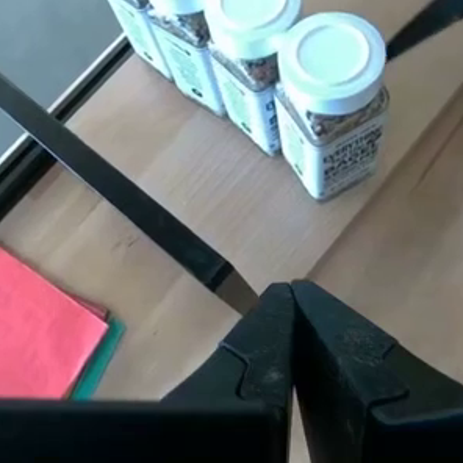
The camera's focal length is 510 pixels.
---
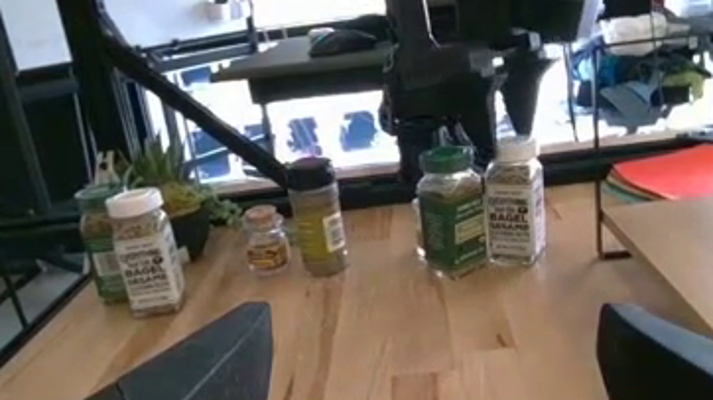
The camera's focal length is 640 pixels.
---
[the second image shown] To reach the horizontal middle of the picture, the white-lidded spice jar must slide right.
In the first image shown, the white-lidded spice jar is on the right.
